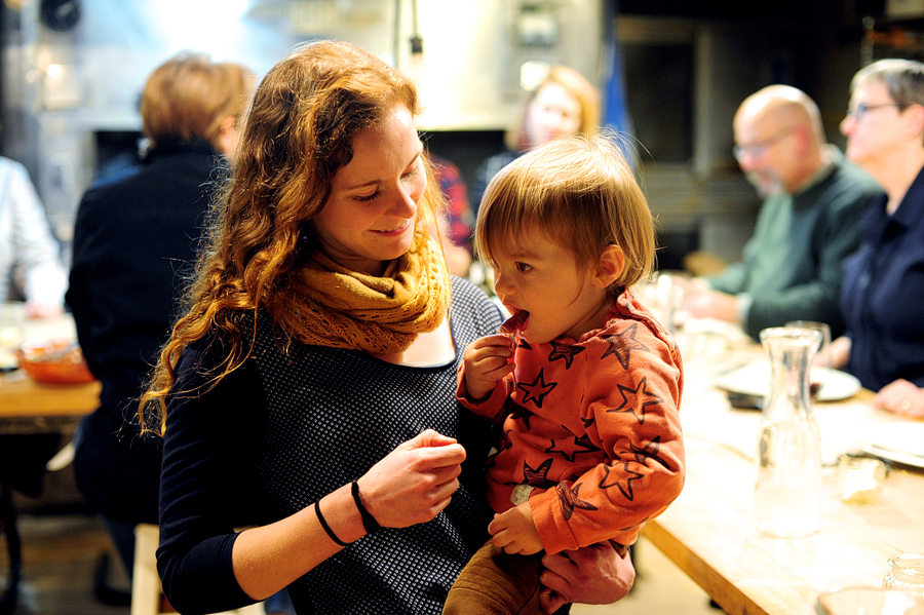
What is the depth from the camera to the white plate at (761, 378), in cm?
200.0
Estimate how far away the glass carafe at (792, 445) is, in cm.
124.3
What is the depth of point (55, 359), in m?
2.266
